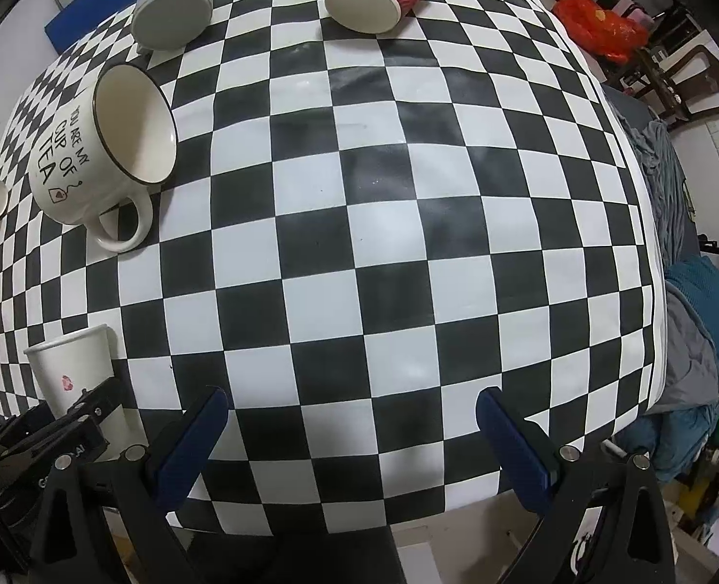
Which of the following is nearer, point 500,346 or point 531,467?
point 531,467

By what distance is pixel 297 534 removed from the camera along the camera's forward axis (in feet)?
0.566

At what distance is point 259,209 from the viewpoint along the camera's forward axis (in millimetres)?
180

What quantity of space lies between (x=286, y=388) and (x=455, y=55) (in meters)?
0.298

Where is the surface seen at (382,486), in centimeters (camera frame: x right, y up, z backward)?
(1.7, -13.5, -17.8)

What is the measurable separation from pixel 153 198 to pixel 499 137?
0.866 feet

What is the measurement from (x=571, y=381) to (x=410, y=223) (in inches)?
6.97

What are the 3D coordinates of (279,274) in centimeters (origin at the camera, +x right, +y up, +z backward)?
(-4.9, 1.1, -18.0)

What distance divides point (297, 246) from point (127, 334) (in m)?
0.146

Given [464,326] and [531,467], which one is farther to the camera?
[464,326]

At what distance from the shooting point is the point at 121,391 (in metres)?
0.170

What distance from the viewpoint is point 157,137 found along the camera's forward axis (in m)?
0.161

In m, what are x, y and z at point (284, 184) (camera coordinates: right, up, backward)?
(-0.048, 0.070, -0.181)

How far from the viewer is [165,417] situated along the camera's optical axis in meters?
0.172

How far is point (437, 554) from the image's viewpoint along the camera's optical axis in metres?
0.775

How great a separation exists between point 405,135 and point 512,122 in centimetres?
9.5

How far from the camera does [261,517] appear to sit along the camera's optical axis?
172mm

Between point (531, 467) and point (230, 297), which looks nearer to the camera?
point (531, 467)

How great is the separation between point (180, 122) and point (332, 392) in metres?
0.234

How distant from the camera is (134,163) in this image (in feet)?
0.480

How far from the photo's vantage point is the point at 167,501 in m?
0.053
